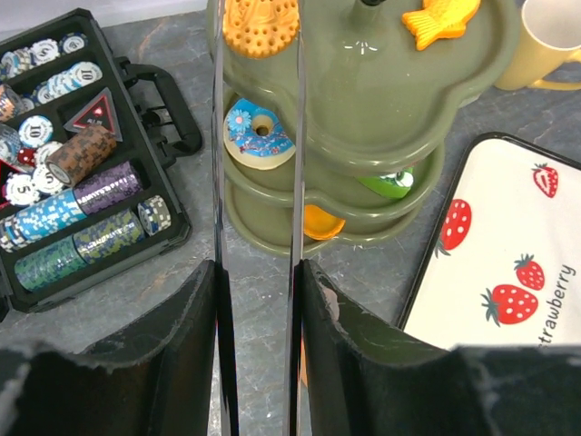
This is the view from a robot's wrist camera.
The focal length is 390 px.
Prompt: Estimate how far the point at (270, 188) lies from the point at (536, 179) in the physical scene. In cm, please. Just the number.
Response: 36.1

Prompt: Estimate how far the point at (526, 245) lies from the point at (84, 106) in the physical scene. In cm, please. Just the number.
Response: 55.8

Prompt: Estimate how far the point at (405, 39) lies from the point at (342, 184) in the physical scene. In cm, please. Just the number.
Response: 13.3

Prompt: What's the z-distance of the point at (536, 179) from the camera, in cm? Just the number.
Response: 50.7

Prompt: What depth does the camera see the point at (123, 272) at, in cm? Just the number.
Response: 46.3

